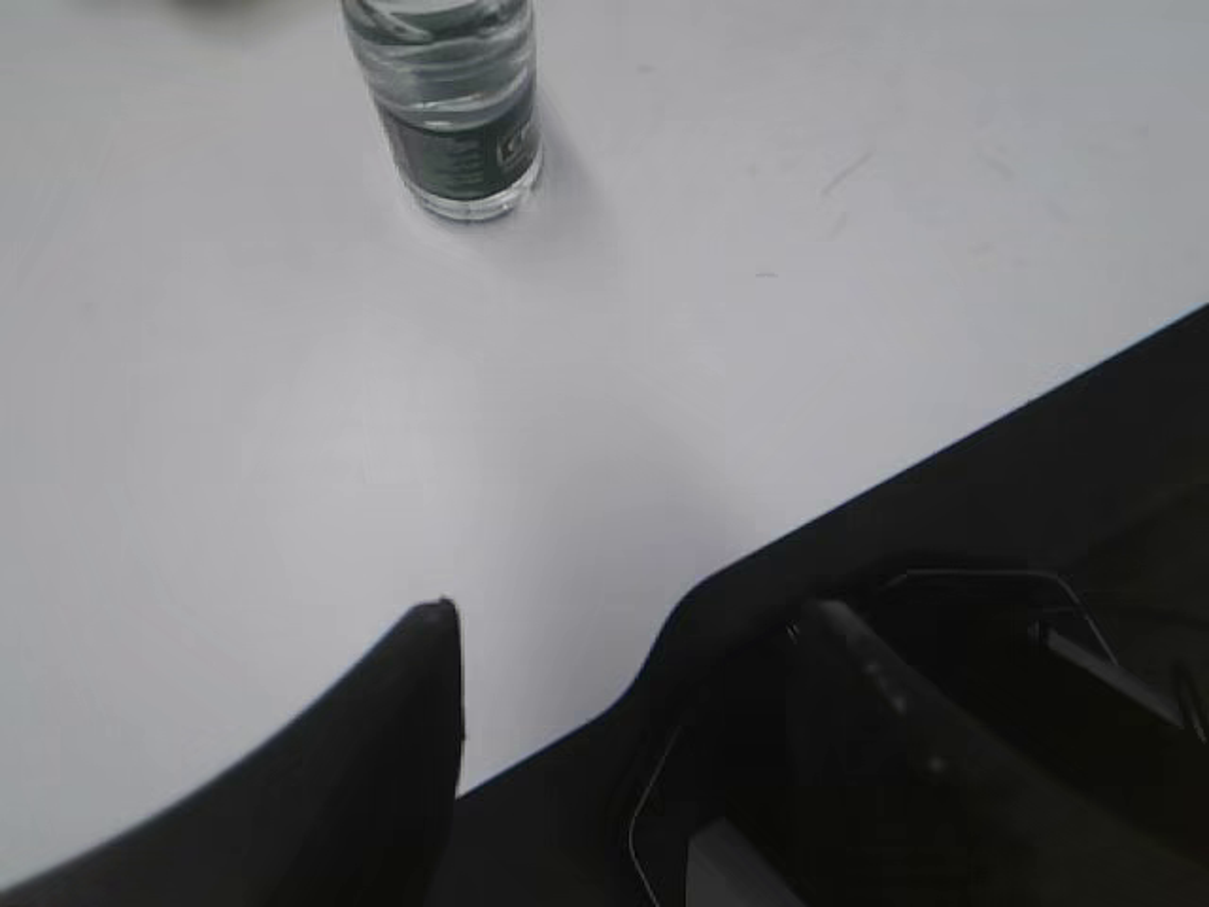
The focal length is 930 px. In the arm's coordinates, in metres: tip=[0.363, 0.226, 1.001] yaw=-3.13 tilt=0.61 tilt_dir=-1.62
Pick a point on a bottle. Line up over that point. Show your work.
Bottle: at (446, 65)
Spot straight below the gripper: (587, 664)
Offset right in the picture: about -0.047 m
Offset up in the picture: about 0.177 m
Picture right, in the arm's axes = (cos(yaw), sin(yaw)) = (cos(-3.13), sin(-3.13)) = (-1.000, -0.012)
Picture up, in the arm's axes = (-sin(yaw), cos(yaw)) = (0.012, -1.000)
Move = offset right * picture right + offset up * picture up = -0.047 * (-1.000, -0.012) + 0.177 * (0.012, -1.000) = (0.049, -0.176) m
Goal = tip + move = (0.363, 0.226) + (0.049, -0.176) = (0.412, 0.050) m
Length of the move = sqrt(0.049^2 + (-0.176)^2) = 0.183 m
Already lined up (within 0.02 m)? 0.183 >= 0.02, so no
